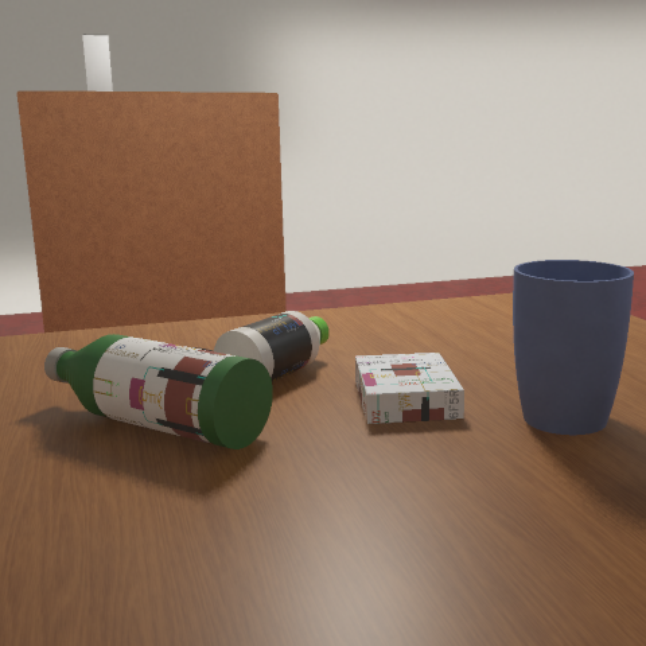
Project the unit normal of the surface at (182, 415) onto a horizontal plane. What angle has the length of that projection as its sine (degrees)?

around 84°

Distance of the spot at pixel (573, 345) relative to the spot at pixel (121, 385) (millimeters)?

around 348 mm

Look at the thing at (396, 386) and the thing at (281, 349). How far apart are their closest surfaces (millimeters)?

around 48 mm

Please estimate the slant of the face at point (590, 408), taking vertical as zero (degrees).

around 10°

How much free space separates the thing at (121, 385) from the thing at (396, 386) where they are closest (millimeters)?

around 76 mm

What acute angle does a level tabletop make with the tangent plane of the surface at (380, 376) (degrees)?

around 0°

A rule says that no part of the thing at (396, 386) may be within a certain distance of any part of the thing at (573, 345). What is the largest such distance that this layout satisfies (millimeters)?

around 44 mm

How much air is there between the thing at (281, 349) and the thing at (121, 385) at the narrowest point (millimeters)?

around 60 mm

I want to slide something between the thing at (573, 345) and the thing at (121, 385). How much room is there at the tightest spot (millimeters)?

around 197 mm

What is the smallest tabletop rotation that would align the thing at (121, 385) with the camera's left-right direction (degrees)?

around 34°

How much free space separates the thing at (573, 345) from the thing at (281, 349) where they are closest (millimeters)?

around 210 mm

